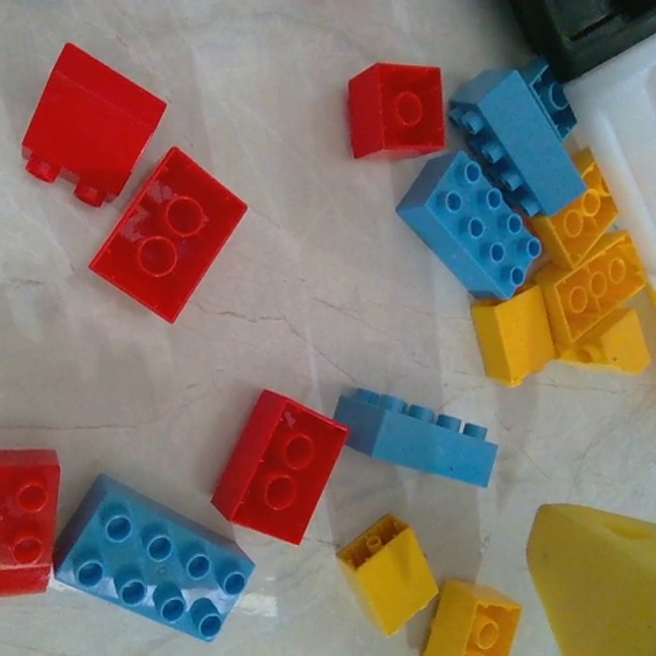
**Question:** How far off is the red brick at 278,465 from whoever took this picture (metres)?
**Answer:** 0.197

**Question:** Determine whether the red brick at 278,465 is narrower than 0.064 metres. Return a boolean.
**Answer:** true

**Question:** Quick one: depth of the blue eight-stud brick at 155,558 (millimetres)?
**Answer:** 175

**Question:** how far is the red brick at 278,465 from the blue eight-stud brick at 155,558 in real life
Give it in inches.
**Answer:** 2.1

